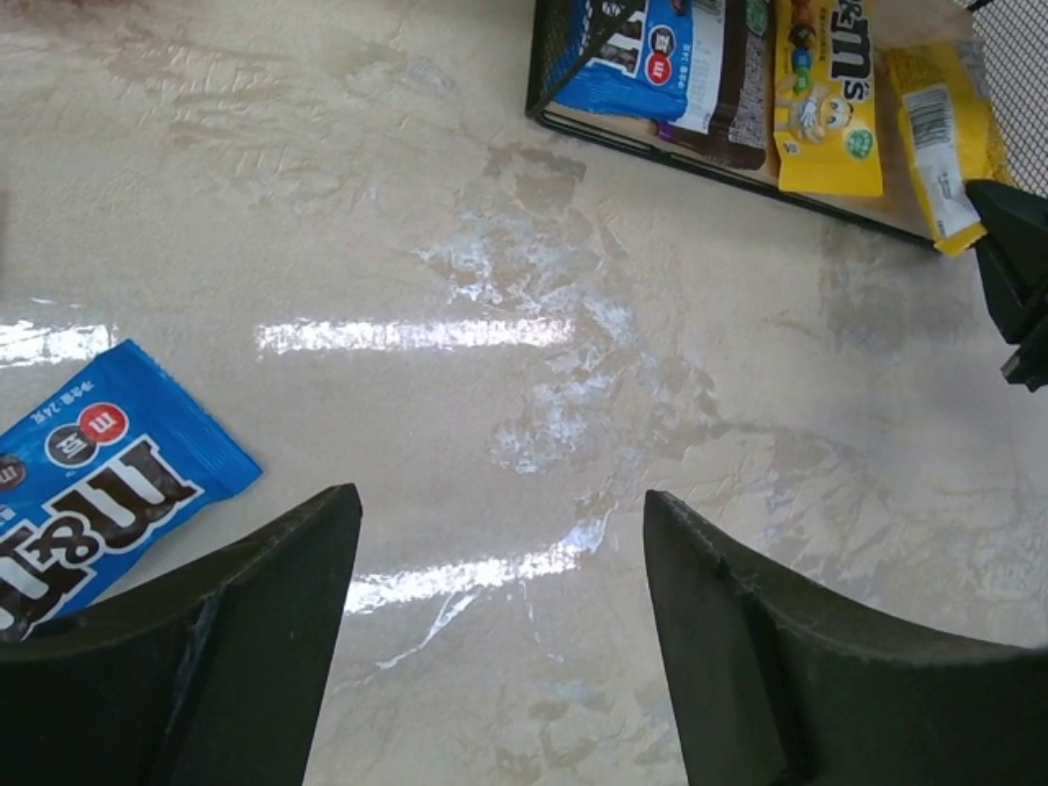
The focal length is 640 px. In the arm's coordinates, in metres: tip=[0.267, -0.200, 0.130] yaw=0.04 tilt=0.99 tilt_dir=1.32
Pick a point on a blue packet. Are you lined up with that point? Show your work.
Blue packet: at (118, 457)
Spot straight below the gripper: (393, 481)
Offset right in the image ~ -0.094 m
Offset up in the image ~ 0.010 m
Image right, in the arm's axes = (cos(yaw), sin(yaw)) = (cos(0.04), sin(0.04)) = (0.999, 0.040)
Image up, in the arm's axes = (-sin(yaw), cos(yaw)) = (-0.040, 0.999)
Move = offset right * image right + offset up * image up = -0.094 * (0.999, 0.040) + 0.010 * (-0.040, 0.999) = (-0.094, 0.006) m
Goal = tip + move = (0.267, -0.200) + (-0.094, 0.006) = (0.173, -0.194) m
Length of the move = sqrt((-0.094)**2 + 0.006**2) = 0.094 m
Lined up (within 0.02 m)? 0.094 >= 0.02, so no
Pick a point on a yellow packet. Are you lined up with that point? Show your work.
Yellow packet: at (827, 146)
Spot straight below the gripper: (393, 481)
Offset right in the image ~ 0.215 m
Offset up in the image ~ 0.172 m
Image right, in the arm's axes = (cos(yaw), sin(yaw)) = (cos(0.04), sin(0.04)) = (0.999, 0.040)
Image up, in the arm's axes = (-sin(yaw), cos(yaw)) = (-0.040, 0.999)
Move = offset right * image right + offset up * image up = 0.215 * (0.999, 0.040) + 0.172 * (-0.040, 0.999) = (0.208, 0.180) m
Goal = tip + move = (0.267, -0.200) + (0.208, 0.180) = (0.475, -0.020) m
Length of the move = sqrt(0.208**2 + 0.180**2) = 0.275 m
Lined up (within 0.02 m)? 0.275 >= 0.02, so no
